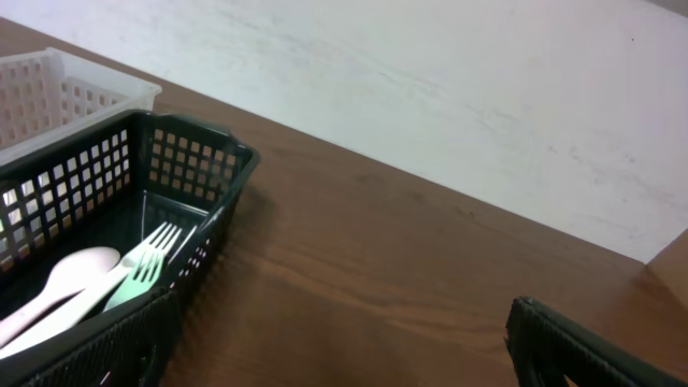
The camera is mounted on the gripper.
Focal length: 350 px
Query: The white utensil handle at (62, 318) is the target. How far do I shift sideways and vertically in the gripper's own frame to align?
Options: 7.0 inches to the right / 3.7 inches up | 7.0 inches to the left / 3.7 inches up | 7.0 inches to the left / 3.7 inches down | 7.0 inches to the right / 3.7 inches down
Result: 7.0 inches to the left / 3.7 inches down
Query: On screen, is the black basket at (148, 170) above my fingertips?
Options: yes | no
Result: yes
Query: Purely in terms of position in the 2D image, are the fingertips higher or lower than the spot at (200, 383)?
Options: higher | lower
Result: higher
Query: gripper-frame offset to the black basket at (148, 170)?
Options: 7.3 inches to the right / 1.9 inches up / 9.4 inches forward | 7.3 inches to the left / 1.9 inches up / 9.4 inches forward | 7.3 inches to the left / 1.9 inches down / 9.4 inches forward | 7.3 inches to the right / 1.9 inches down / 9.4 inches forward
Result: 7.3 inches to the left / 1.9 inches down / 9.4 inches forward
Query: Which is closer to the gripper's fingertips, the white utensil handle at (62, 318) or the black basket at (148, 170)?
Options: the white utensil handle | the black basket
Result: the white utensil handle
